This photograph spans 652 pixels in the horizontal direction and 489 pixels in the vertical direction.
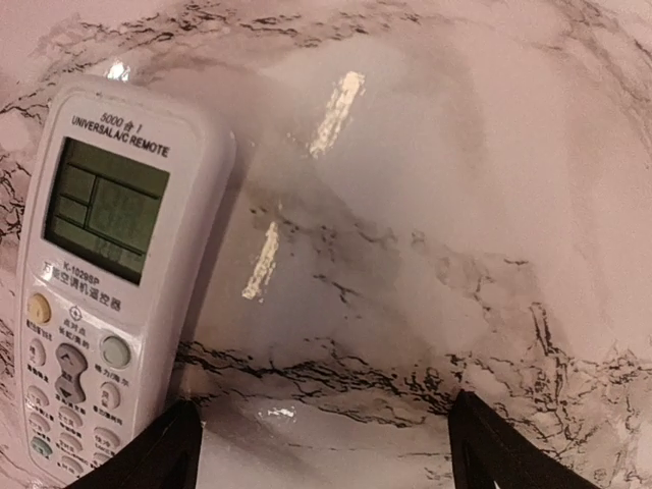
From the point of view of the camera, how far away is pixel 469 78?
82mm

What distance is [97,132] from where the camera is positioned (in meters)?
0.064

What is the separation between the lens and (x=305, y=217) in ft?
0.287

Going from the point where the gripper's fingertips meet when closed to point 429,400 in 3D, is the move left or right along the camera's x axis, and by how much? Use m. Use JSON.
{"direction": "right", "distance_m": 0.031}

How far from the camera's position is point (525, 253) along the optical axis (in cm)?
8.9

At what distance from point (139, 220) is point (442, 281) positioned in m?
0.076

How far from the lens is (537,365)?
9.4 centimetres

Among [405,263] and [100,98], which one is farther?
[405,263]

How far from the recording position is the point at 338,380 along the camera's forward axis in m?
0.094

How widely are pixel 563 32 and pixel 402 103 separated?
0.213 feet

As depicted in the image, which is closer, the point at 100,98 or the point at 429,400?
the point at 100,98

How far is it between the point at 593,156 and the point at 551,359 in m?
0.067

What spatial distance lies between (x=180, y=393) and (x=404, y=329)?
0.227 feet

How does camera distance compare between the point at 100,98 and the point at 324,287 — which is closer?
the point at 100,98

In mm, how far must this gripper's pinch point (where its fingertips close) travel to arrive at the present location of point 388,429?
21

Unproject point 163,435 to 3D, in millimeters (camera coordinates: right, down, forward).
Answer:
(-40, 50, 76)

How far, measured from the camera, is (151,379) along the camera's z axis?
0.239ft

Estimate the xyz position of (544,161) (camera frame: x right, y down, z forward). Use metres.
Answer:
(0.065, -0.023, 0.085)

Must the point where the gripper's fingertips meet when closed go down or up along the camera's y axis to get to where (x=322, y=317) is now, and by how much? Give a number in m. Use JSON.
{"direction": "up", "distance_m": 0.031}

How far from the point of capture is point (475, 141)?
0.084 metres

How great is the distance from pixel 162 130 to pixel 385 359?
0.080 meters

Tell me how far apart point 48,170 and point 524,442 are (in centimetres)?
13.0

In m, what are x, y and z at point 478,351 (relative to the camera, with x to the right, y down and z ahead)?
(0.047, 0.032, 0.093)

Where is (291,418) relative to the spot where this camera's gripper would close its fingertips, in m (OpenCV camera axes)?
(-0.010, 0.001, 0.002)

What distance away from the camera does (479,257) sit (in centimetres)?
8.9
